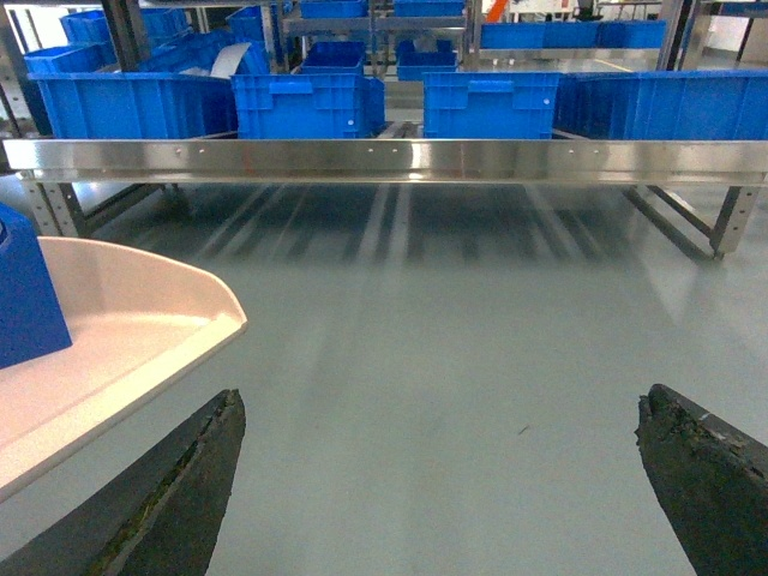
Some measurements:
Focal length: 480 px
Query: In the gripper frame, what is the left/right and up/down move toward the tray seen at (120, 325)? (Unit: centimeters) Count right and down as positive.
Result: [-18.2, 9.6]
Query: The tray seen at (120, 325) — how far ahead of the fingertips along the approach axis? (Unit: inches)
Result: 6.8
